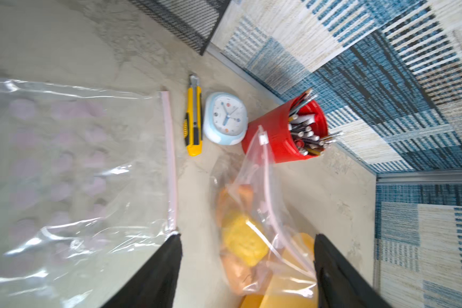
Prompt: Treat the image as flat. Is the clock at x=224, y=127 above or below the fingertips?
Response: Above.

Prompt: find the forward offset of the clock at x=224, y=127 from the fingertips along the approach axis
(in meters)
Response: About 0.281 meters.

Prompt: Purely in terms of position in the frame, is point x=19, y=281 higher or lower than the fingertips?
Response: Lower.

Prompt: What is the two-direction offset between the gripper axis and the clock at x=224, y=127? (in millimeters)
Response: 47 millimeters to the left / 51 millimeters down.

